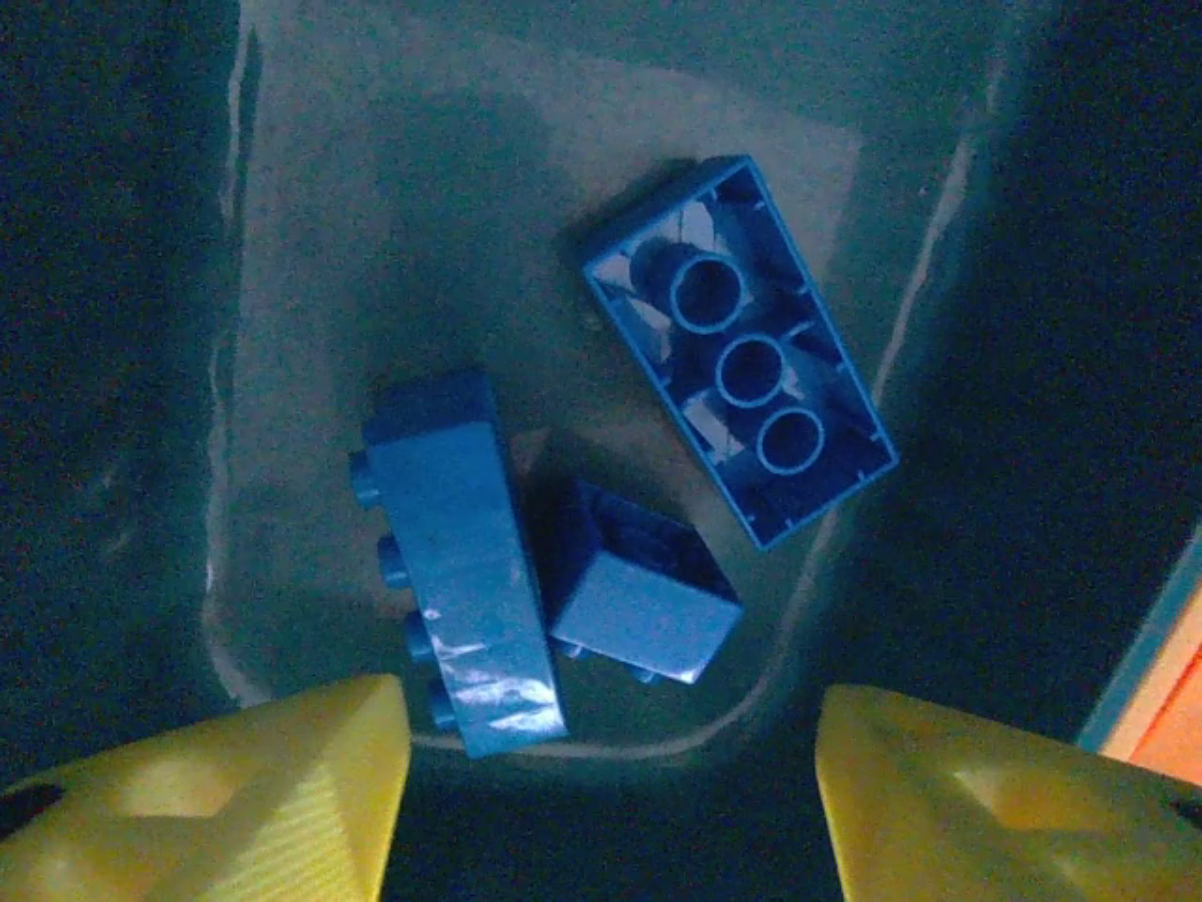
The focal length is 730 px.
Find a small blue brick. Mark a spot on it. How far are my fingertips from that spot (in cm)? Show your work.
Where the fingertips would meet: pixel (610, 718), depth ≈ 9.3 cm
Small blue brick: pixel (432, 465), depth ≈ 11.2 cm
Ahead = object depth - fingertip depth = 11.2 - 9.3 = 1.9 cm
Right of the fingertips ≈ -2.7 cm
Down from the fingertips ≈ -3.2 cm
Distance = sqrt(ahead^2 + right^2 + down^2) = sqrt(1.9^2 + (-2.7)^2 + (-3.2)^2) = 4.6 cm
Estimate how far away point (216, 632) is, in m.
0.148
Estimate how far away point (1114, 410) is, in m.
0.114
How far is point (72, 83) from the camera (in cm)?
8.9
